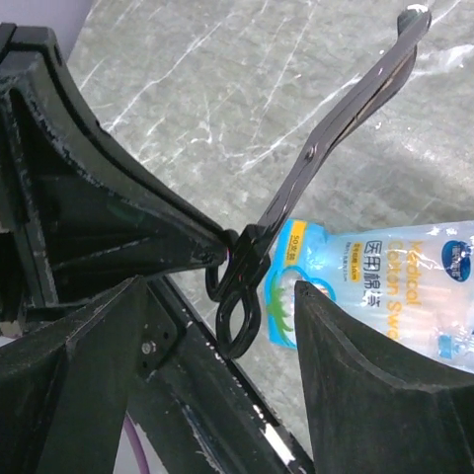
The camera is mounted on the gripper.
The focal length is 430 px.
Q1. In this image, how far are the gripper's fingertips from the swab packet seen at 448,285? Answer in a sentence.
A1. From the end effector fingertips to the swab packet seen at 448,285 it is 157mm.

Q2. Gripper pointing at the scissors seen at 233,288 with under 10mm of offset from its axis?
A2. no

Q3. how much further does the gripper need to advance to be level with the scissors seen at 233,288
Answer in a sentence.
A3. Along where the gripper points, the separation between its tips and the scissors seen at 233,288 is 18mm.

